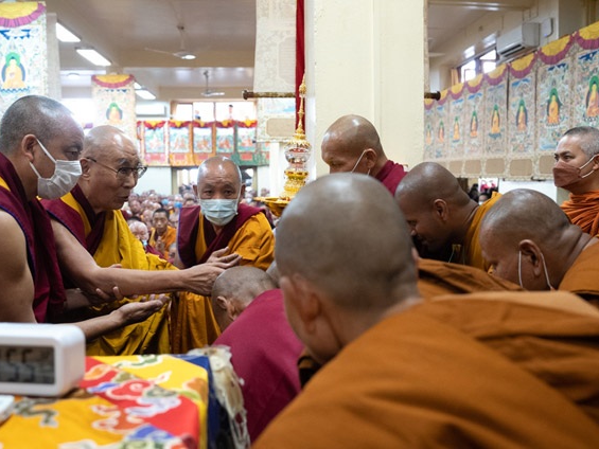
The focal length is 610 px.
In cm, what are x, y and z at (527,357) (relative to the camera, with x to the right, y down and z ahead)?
(39, 23, 102)

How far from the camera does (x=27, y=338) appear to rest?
3.40 ft

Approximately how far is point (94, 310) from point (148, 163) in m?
15.5

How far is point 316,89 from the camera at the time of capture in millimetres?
3520

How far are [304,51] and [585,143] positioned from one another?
1931 millimetres

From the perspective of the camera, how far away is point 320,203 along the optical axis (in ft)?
3.80

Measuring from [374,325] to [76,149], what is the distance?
172 cm

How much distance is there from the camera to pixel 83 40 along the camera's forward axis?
1088 cm

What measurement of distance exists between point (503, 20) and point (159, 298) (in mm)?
8916

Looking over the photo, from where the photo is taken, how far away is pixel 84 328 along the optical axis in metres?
2.39

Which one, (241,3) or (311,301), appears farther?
(241,3)

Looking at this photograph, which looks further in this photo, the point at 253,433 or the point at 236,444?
the point at 253,433

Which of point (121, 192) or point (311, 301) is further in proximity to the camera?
point (121, 192)

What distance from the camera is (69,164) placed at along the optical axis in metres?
2.39

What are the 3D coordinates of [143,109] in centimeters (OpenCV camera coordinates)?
(-544, -402, 2172)

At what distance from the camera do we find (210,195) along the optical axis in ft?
11.0

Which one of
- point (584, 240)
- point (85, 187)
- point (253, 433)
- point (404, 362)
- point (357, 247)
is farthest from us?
point (85, 187)

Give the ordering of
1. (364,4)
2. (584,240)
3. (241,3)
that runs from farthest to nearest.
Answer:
(241,3) > (364,4) > (584,240)

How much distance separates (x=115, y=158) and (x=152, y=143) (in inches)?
600

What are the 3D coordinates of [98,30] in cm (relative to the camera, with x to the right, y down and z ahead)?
(-374, -362, 1158)

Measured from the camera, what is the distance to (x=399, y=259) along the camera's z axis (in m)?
1.14

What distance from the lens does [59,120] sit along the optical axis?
236 centimetres

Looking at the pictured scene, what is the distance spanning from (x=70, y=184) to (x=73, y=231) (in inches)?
15.0
